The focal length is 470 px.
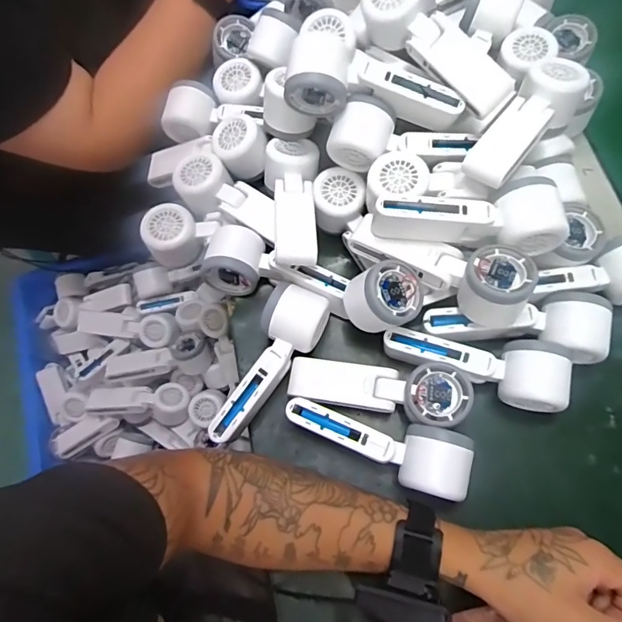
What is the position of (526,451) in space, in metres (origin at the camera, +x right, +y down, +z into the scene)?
(0.202, 0.131, 0.437)

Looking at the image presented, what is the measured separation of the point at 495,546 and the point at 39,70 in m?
0.831

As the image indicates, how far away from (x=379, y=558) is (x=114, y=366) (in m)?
0.555

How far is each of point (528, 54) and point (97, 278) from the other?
2.543 feet

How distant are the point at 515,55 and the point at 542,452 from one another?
0.406 m

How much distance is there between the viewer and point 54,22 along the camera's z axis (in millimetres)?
646

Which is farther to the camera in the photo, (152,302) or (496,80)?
(152,302)

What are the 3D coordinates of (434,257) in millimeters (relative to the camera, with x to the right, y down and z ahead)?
(113, -49, 428)

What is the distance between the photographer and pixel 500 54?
1.636 ft

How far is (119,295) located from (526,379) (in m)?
0.685

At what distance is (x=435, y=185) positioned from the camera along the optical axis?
446 mm

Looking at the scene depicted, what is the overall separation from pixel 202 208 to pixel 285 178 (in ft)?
0.317

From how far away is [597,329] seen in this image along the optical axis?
423 millimetres

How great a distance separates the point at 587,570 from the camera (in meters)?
0.328

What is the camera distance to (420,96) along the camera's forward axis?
1.409ft

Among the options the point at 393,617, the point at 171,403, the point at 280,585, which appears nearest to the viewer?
the point at 393,617

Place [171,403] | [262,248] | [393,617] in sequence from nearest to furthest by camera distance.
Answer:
[393,617] → [262,248] → [171,403]

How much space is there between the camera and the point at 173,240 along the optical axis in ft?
1.630

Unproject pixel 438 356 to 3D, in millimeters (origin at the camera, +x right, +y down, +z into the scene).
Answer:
(118, 42, 433)

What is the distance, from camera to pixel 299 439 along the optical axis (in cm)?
45.5

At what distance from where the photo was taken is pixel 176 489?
34.5cm

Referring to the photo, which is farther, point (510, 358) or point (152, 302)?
point (152, 302)

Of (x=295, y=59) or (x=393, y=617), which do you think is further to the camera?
(x=295, y=59)
